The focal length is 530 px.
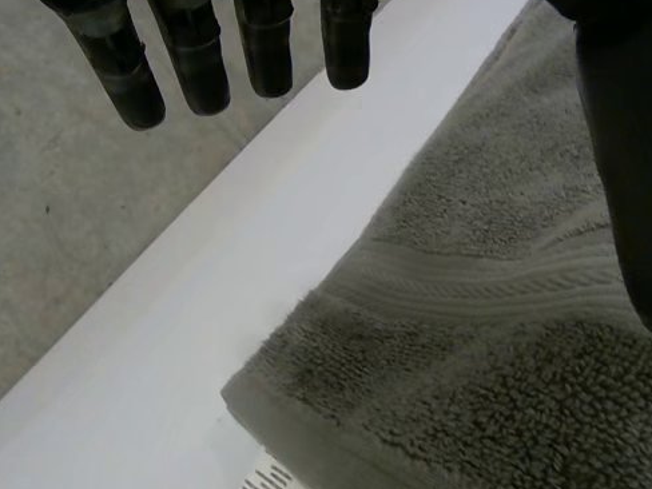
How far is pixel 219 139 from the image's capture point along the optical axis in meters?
0.646

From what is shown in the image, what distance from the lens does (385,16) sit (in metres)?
0.693

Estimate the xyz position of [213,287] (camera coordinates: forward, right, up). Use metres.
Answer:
(0.392, -0.082, -0.032)

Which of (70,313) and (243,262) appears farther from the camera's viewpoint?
(70,313)

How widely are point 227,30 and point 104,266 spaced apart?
308mm

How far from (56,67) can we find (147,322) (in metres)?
0.302

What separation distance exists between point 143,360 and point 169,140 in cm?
31.8

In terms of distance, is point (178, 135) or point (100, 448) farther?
point (178, 135)

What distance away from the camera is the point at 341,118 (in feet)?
1.636

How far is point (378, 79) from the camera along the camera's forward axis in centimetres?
51.5

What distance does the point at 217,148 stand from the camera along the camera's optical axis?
64.6 centimetres

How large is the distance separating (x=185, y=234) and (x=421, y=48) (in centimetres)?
29.7

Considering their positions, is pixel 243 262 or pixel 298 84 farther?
pixel 298 84

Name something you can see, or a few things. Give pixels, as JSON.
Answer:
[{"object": "towel", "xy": [509, 381]}]

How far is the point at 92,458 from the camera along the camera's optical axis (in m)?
0.315

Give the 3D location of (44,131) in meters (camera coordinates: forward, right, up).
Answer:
(0.555, -0.284, 0.114)

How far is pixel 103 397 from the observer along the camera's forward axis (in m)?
0.371

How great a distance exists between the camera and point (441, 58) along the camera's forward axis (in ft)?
1.462
